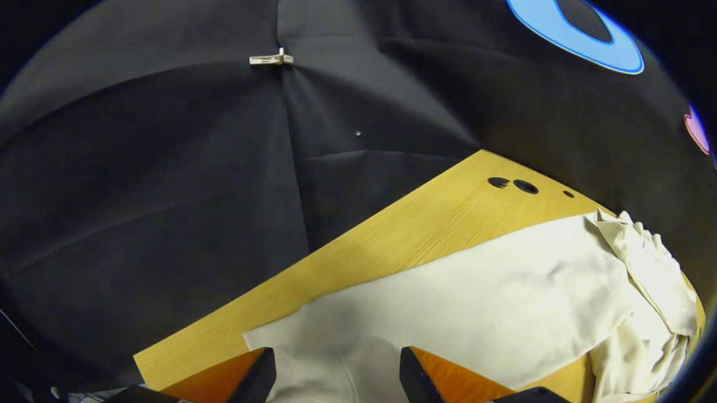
1. Tell me how far into the scene the yellow wooden table at (389, 226) sits, measured from the camera. Measure in centimetres. Number only.
32.8
2. Would you say the cream long-sleeved garment at (485, 310) lies more than 30 cm from where the camera is?
nope
3. How far is the yellow wooden table at (389, 226) from pixel (255, 143), in centimetres? Number only.
37.6
